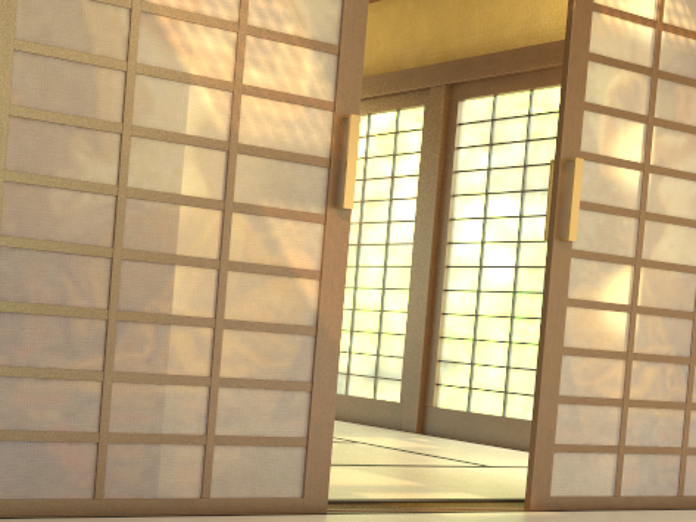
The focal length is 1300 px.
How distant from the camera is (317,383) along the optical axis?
422cm

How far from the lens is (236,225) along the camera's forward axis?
403 centimetres

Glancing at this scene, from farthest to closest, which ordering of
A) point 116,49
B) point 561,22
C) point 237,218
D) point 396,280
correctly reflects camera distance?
point 396,280, point 561,22, point 237,218, point 116,49

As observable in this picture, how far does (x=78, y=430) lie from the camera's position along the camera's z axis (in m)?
3.69

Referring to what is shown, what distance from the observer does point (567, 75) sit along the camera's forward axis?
4918mm

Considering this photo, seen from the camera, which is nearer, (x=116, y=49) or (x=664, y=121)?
(x=116, y=49)

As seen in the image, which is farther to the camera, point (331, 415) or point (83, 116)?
point (331, 415)

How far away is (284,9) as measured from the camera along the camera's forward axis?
4145mm

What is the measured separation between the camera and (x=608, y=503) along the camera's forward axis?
5.09m

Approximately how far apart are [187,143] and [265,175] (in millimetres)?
300

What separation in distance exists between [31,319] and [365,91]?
5.75 meters

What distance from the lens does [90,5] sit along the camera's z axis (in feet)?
12.2

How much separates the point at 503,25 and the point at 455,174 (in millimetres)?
942

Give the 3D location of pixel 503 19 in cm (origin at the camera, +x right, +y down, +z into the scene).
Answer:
(93, -145, 825)

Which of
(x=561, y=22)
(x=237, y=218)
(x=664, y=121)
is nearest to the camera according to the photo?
(x=237, y=218)

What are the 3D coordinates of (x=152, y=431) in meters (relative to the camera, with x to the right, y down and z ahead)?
(-0.58, 0.51, 3.84)

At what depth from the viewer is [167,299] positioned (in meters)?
3.88

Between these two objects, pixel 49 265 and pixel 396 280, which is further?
pixel 396 280

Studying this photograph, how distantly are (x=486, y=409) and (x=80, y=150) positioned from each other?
4783mm

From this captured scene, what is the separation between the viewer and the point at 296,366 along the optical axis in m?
4.18

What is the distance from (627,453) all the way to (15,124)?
2.78 m

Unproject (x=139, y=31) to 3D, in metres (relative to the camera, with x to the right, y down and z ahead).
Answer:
(-0.61, -0.67, 3.82)

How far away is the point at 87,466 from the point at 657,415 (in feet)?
8.21
